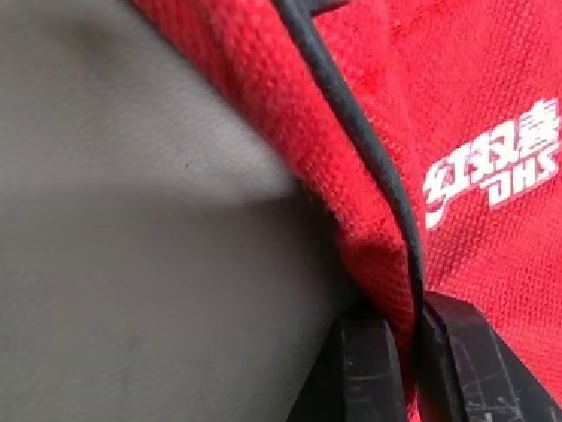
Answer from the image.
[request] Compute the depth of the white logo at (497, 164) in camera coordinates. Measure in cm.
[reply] Around 11.5 cm
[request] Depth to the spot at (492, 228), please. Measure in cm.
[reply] Around 11.7 cm
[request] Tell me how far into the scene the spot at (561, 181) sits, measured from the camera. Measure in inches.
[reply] Around 5.1 in
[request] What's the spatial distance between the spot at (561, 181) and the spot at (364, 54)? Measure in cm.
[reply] Around 7.6 cm
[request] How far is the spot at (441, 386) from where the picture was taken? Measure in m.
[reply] Around 0.067 m
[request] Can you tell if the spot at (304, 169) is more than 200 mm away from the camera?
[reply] No
